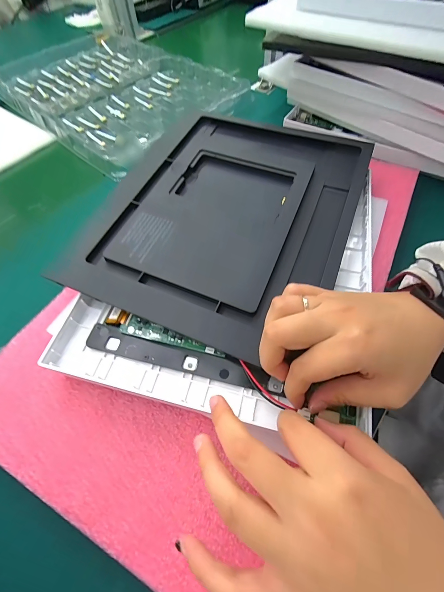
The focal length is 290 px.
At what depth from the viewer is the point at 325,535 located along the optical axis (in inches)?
5.06

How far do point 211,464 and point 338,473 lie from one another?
6.6cm

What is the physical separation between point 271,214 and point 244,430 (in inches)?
8.63

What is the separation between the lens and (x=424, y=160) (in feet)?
1.207

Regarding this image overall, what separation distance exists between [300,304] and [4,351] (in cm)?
26.7

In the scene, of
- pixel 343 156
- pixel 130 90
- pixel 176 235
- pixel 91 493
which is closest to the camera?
pixel 91 493

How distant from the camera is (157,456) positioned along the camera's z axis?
0.219m

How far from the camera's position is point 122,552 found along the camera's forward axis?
0.191 m

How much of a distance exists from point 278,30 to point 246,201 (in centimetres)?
21.6

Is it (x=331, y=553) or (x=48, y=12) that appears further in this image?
(x=48, y=12)

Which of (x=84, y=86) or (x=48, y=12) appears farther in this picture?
(x=48, y=12)

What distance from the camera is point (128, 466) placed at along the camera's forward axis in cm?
21.7

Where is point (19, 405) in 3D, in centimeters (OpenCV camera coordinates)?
(-16.9, 9.2, 24.1)

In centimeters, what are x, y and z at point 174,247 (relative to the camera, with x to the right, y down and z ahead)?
(-4.6, -4.6, 28.0)

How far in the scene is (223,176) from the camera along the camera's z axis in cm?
33.5

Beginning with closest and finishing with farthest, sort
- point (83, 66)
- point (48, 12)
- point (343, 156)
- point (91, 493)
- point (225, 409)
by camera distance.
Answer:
point (225, 409), point (91, 493), point (343, 156), point (83, 66), point (48, 12)

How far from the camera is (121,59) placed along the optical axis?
2.123ft

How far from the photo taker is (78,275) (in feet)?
0.845

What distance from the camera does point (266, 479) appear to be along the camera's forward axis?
14.4 centimetres

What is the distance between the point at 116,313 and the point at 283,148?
0.905ft

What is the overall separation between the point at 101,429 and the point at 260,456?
0.143 meters

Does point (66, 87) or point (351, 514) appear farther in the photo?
point (66, 87)

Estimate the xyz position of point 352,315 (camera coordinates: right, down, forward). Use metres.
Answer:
(0.083, 0.012, 0.183)
